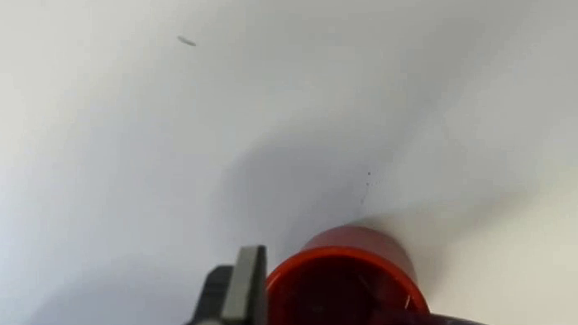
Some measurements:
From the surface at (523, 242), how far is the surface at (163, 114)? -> 23.9 cm
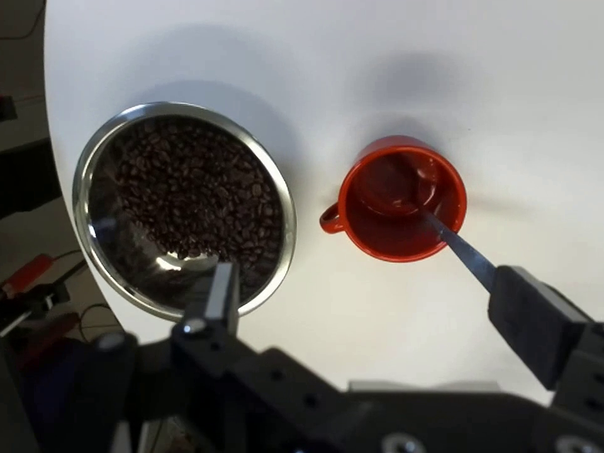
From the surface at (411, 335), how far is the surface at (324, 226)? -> 17.9 cm
